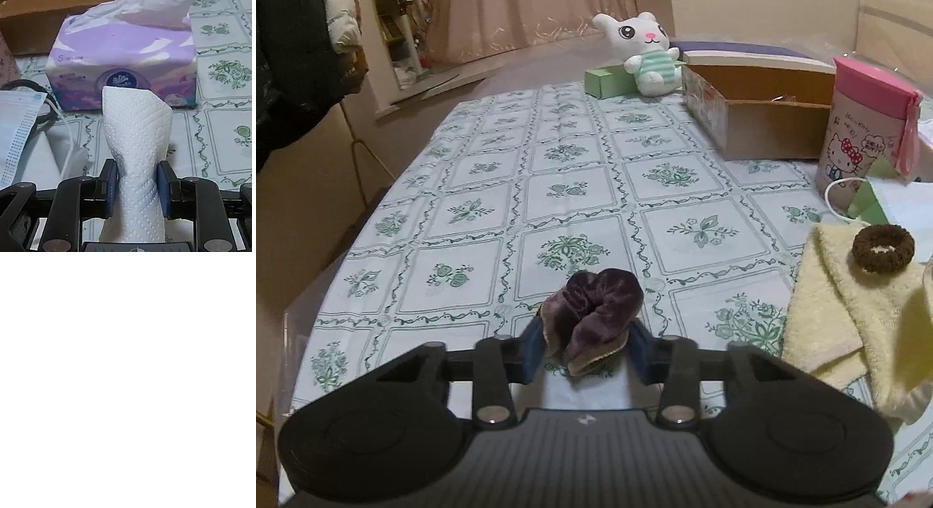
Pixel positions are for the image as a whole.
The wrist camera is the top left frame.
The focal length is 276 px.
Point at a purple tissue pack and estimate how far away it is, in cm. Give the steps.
Location: (123, 53)
Endpoints: (51, 48), (194, 43)
Apparent size = √((194 - 51)² + (48 - 43)²) = 143 px
Physical size ≈ 13.1 cm
Distance from the camera = focal length · physical size / apparent size = 276 · 13.1 / 143 = 25.3 cm
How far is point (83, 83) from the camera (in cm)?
24.4
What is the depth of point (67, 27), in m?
0.264
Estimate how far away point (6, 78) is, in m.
0.306
